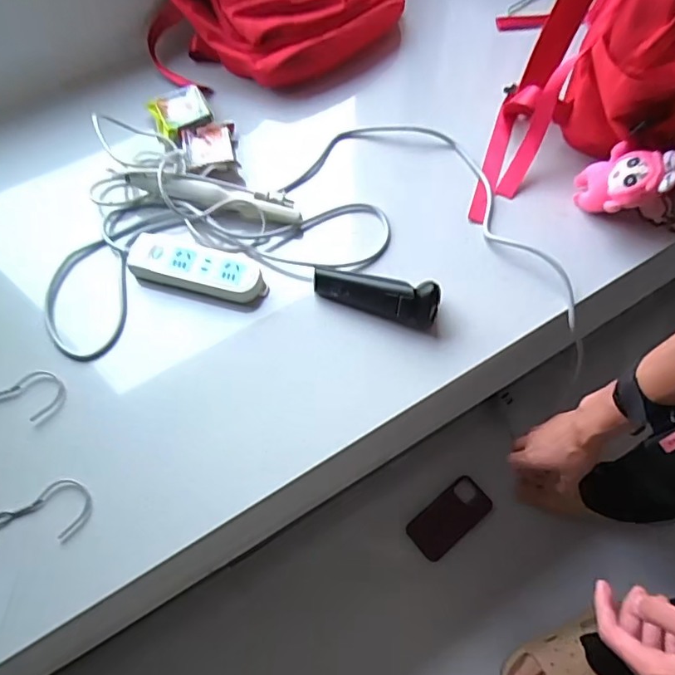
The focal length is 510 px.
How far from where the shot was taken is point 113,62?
0.874 m

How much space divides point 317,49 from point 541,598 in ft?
3.288

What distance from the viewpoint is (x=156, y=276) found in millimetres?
652

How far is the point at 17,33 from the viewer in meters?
0.767

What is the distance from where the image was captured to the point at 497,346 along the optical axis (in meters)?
0.619

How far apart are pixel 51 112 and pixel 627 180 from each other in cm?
91.0

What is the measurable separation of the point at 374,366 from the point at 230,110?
0.492m

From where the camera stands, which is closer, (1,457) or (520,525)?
(1,457)

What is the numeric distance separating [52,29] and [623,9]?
2.587 ft

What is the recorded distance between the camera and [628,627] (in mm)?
429

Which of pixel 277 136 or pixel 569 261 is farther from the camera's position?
pixel 277 136

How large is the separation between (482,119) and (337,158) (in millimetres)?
396

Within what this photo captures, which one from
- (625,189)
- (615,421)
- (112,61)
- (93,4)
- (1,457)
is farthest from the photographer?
(112,61)

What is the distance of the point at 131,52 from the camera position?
0.879m

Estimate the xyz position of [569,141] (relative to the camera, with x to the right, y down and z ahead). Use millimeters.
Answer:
(337, -285, 753)

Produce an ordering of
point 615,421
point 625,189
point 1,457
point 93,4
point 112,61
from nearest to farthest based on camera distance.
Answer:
point 615,421, point 1,457, point 625,189, point 93,4, point 112,61

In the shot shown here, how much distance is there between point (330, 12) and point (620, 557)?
1.021 m

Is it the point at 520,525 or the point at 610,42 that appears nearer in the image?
the point at 610,42

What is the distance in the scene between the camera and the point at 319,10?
2.517 feet

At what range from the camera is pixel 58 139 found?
0.931 metres

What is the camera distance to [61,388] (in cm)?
60.3

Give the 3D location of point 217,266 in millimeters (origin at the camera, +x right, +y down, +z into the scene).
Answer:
(-150, -88, 643)

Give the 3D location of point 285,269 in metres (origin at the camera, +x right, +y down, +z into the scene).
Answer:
(-0.070, -0.090, 0.684)
